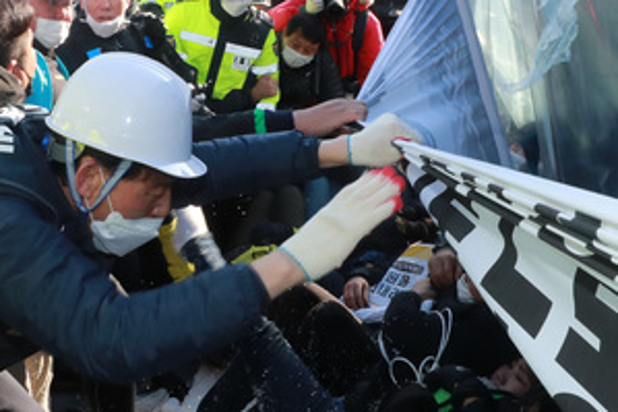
Prompt: Give me the range from the camera to the man in white helmet near (69, 241). (Unit: metres) No need to be exact. Answer in JSON.
Response: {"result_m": 1.5}

Prompt: Give me the range from the camera to the spot at (122, 177). (Unit: metres) No need to be exact. Answer in JSON.
Response: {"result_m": 1.6}

Prompt: Give me the range from the camera to the white face mask near (116, 222). (Unit: metres) No need to be exact. Answer in JSON.
Response: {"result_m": 1.6}

Prompt: Give me the range from the camera to the white hard hat near (129, 112). (Unit: metres) No need to be exact. Answer in JSON.
Response: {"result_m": 1.6}

Prompt: Give me the range from the camera to the white glove near (344, 222). (Unit: metres) No need to be exact. Answer in JSON.
Response: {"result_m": 1.5}

Prompt: Give me the range from the camera to the spot at (120, 324). (Unit: metres) No need to be exact. Answer in JSON.
Response: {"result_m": 1.4}

Prompt: What distance separates the spot at (141, 319) from the camera? (Unit: metres) No need to be exact. Answer in JSON.
Response: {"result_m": 1.4}

Prompt: How far away from the viewer does the spot at (296, 156) sit? (Unit: metres) No need to be exact. Answer in JSON.
Response: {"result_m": 2.0}

